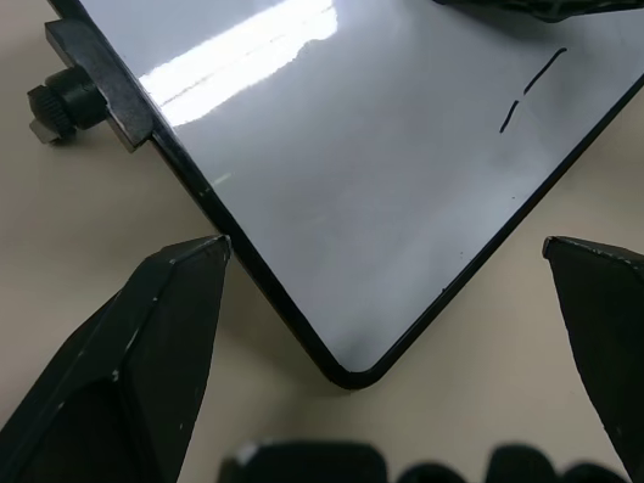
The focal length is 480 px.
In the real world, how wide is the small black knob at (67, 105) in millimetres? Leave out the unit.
15

